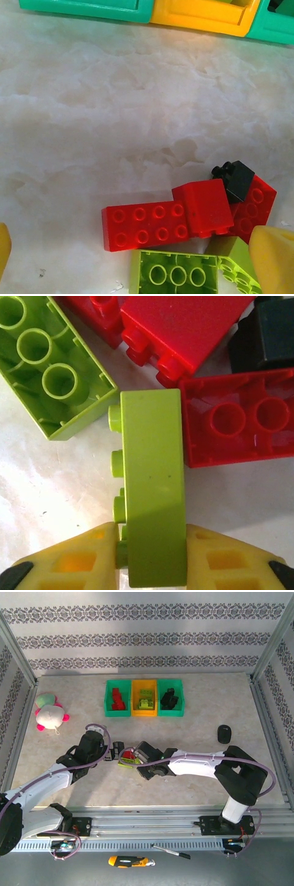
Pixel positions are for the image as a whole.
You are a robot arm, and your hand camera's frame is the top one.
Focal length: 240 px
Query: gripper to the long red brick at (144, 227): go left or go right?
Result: Right.
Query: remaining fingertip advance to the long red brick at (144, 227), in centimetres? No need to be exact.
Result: ~6 centimetres.
